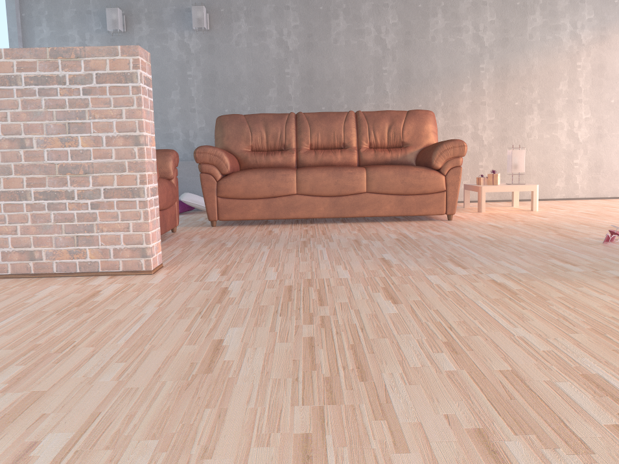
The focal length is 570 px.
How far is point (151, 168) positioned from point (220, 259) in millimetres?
633

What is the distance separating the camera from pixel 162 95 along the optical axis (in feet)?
20.3

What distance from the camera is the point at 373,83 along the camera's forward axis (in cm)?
620

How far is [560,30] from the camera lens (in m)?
6.15

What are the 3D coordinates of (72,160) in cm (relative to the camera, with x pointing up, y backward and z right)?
(33, -266, -110)

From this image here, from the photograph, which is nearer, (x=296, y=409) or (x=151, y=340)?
(x=296, y=409)

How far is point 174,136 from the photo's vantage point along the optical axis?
6.25 meters

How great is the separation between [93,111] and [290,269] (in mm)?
1169

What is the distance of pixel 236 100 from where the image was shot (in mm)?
6207

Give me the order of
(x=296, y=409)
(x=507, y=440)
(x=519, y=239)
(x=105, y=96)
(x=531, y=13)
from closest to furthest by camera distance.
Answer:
1. (x=507, y=440)
2. (x=296, y=409)
3. (x=105, y=96)
4. (x=519, y=239)
5. (x=531, y=13)

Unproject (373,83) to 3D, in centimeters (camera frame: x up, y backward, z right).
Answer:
(161, -620, 69)

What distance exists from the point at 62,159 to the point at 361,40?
4237mm

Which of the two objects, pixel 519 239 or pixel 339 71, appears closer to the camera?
pixel 519 239

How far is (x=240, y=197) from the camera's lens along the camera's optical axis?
459 cm

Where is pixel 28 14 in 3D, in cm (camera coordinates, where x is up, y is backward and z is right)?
(230, -607, -298)

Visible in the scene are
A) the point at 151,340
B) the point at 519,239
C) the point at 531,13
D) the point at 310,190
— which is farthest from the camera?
the point at 531,13

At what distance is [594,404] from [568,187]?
18.7 feet

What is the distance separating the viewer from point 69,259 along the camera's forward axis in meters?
2.72

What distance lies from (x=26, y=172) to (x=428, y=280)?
1.89 m

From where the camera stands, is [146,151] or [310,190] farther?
[310,190]

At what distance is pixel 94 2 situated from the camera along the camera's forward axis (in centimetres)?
606

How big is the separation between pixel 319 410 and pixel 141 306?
1.12 metres

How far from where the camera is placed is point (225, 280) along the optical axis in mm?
2558
